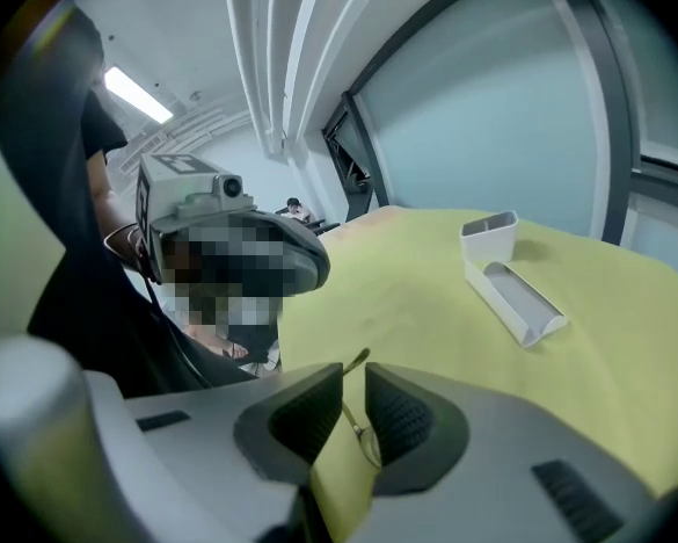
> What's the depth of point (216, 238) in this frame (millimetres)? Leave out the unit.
97
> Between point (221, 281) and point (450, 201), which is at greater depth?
point (450, 201)
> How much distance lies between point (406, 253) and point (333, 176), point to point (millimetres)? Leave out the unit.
2112
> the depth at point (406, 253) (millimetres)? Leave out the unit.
469
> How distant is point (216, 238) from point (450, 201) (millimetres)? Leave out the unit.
1292
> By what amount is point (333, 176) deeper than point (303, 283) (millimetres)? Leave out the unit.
2079
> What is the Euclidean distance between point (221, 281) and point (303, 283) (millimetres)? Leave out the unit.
51
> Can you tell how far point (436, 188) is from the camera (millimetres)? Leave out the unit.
1046
